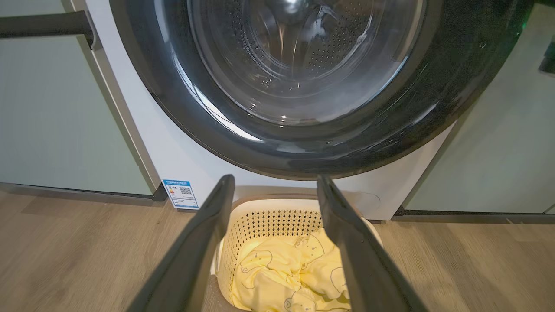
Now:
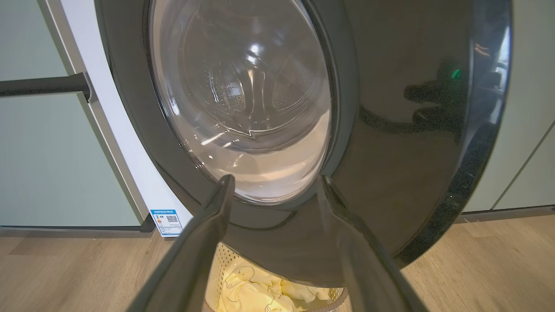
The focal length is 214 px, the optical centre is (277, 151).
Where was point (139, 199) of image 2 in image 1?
[150, 166]
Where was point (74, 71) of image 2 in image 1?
[74, 8]
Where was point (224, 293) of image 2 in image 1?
[239, 277]
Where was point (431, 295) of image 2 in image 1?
[466, 302]
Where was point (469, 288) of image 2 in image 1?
[508, 297]
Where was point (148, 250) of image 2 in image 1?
[160, 220]
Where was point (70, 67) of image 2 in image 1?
[68, 2]
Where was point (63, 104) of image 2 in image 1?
[63, 50]
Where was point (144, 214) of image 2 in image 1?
[156, 183]
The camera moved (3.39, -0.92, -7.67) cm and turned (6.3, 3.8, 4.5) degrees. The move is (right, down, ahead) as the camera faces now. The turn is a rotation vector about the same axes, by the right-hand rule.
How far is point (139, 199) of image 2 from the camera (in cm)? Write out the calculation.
Same point in image 1: (150, 166)
Lens distortion: small
Without the rotation = (150, 166) rotated by (-6.3, -3.8, -4.5) degrees = (130, 202)
Disparity in x = 130 − 139 = -9 px, too small to triangulate
Depth ≈ 55.3 cm
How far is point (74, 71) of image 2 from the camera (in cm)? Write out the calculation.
Same point in image 1: (74, 8)
Lens distortion: too large to triangulate
Depth ≈ 37.0 cm
